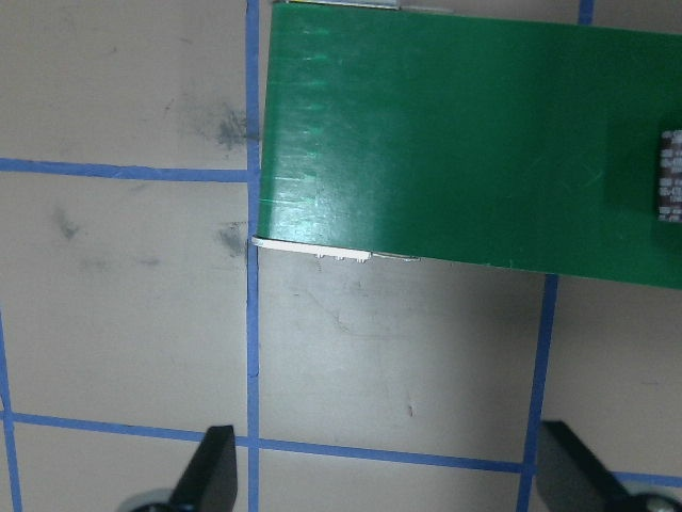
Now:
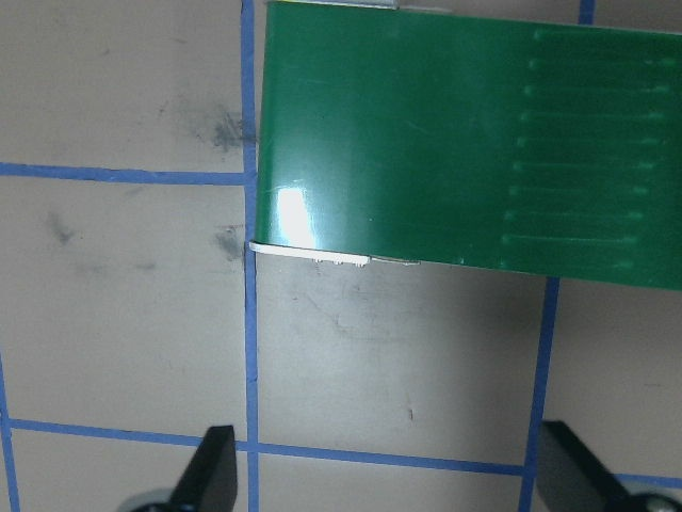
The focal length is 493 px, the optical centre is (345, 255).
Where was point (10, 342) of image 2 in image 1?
[14, 337]
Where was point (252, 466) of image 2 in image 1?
[252, 462]
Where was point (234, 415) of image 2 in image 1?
[236, 410]
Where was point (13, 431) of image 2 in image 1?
[15, 425]
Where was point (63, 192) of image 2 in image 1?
[69, 188]
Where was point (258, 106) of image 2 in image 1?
[262, 104]
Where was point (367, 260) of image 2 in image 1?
[367, 256]
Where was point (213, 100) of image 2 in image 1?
[218, 99]
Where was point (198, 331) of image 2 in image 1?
[201, 326]
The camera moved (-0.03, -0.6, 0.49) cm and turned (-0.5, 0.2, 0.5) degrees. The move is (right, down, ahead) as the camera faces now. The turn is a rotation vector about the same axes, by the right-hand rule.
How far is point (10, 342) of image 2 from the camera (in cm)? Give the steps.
In image 1: (14, 337)
Lens distortion: small
Corrected for the turn = (14, 337) rotated by (0.5, -0.2, -0.5) degrees = (13, 336)
Disparity in y = 336 - 342 = -6 px, too small to triangulate
Depth by eye ≈ 44.5 cm
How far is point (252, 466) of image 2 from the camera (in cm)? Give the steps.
In image 1: (252, 462)
Lens distortion: small
Corrected for the turn = (252, 462) rotated by (0.5, -0.2, -0.5) degrees = (252, 458)
Disparity in y = 458 - 466 = -8 px, too small to triangulate
Depth by eye ≈ 44.6 cm
